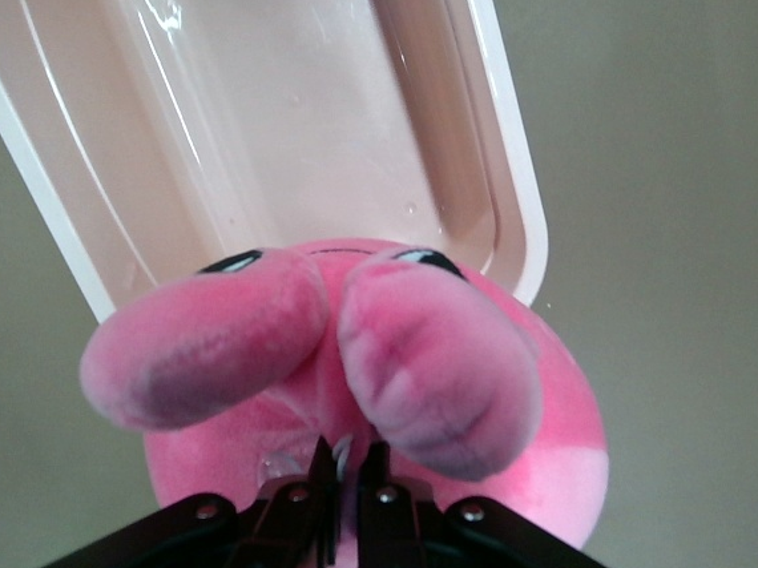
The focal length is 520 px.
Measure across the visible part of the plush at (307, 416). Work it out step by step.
Actual size: about 12.7 cm
Edges: (145, 444), (579, 370)
Size in pixels = sqrt((579 - 145)^2 + (444 - 370)^2) = 440 px
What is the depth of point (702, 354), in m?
0.452
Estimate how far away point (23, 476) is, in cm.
44.6
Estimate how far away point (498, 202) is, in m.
0.291
